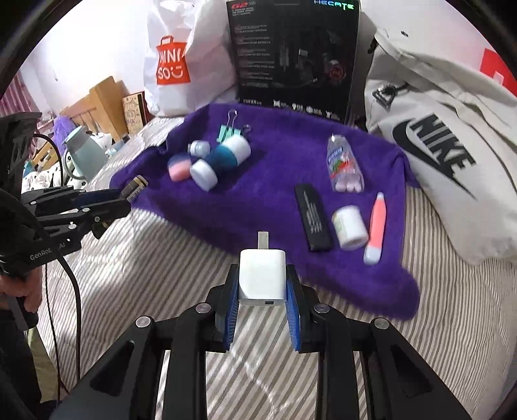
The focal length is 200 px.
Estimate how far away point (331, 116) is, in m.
0.29
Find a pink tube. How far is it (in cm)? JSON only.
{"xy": [376, 223], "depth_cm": 17.7}
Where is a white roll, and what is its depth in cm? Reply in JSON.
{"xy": [351, 226], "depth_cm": 16.3}
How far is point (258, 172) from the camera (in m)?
0.24
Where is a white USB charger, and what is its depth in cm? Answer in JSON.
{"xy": [262, 278], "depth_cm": 10.0}
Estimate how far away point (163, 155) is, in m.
0.25
